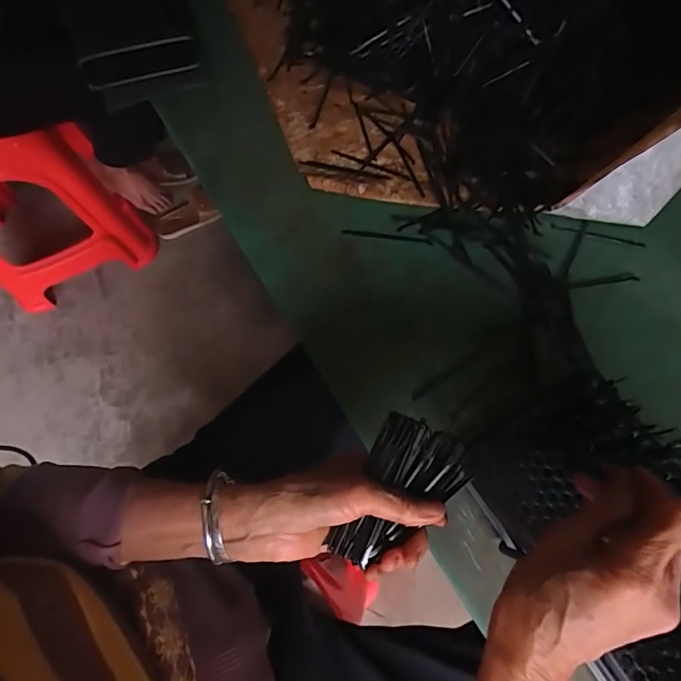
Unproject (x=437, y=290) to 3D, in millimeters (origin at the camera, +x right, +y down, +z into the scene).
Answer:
(111, -57, 506)

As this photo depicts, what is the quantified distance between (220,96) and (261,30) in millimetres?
113

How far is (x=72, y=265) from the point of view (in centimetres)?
106.9

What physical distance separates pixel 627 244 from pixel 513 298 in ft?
0.521

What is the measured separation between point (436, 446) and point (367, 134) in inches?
16.66

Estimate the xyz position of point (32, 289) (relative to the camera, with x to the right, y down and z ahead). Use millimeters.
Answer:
(-772, -128, 1109)

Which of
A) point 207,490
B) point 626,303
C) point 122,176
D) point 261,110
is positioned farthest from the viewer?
point 122,176

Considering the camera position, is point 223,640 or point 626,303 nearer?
point 223,640

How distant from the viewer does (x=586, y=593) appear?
0.762ft

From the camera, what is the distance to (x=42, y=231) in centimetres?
129.7

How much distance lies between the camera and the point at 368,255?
0.530 metres

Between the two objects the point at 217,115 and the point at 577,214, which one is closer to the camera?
the point at 577,214

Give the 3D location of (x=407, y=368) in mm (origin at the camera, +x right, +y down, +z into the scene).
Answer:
(74, 30, 485)

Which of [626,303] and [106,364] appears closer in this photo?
[626,303]

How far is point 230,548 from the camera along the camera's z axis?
0.300 metres

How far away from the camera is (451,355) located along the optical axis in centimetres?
48.3

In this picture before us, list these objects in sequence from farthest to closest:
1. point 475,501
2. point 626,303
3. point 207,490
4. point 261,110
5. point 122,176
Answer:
1. point 122,176
2. point 261,110
3. point 626,303
4. point 475,501
5. point 207,490

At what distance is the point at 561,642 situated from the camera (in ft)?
0.787

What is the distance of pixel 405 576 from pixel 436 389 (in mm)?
667

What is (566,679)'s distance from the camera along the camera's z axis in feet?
0.822

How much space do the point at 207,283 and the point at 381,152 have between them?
2.498ft

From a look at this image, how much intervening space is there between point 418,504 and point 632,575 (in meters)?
0.127

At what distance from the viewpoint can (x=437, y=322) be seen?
496mm
